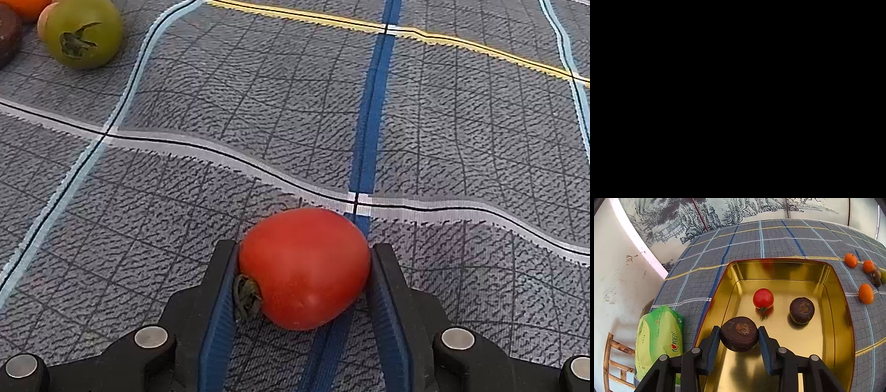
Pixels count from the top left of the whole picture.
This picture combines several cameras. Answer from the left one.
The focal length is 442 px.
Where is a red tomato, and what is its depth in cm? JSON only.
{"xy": [305, 268], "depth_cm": 10.4}
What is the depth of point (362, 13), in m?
0.231
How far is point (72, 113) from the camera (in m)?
0.174
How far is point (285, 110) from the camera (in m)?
0.177
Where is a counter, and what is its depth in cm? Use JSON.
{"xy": [516, 122], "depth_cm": 17.7}
